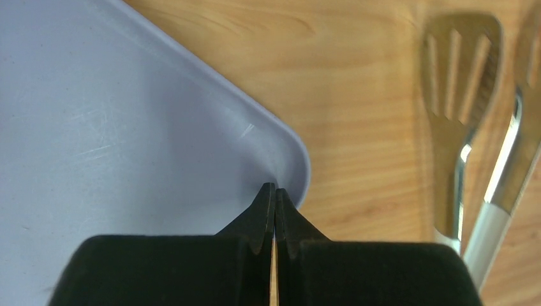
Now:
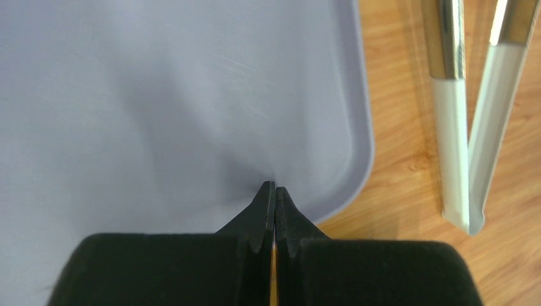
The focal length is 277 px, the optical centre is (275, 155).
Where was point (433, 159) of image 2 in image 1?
hidden
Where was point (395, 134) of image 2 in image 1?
hidden
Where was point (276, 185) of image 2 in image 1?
on the gripper
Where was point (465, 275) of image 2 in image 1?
on the gripper
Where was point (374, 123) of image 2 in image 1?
hidden
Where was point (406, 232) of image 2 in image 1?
out of view
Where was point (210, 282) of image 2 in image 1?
on the gripper
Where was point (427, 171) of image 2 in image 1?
hidden
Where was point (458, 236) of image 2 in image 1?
out of view
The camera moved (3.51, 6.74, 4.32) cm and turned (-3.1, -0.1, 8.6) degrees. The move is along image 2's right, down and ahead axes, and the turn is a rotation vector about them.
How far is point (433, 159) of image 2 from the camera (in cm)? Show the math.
Match in image 1: hidden, so can't triangulate
Estimated depth ~ 20.0 cm
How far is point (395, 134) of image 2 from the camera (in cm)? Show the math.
Match in image 1: hidden, so can't triangulate
Estimated depth ~ 17.6 cm
